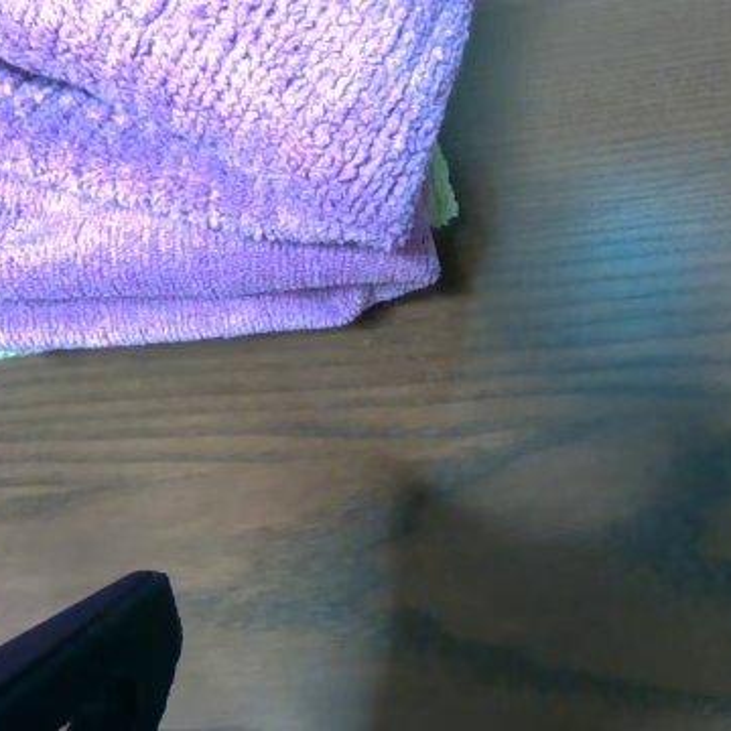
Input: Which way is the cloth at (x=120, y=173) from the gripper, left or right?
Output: left
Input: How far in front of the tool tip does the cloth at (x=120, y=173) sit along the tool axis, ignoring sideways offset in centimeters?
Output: 6.8
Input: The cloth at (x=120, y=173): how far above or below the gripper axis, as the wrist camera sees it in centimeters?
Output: 4.9 up
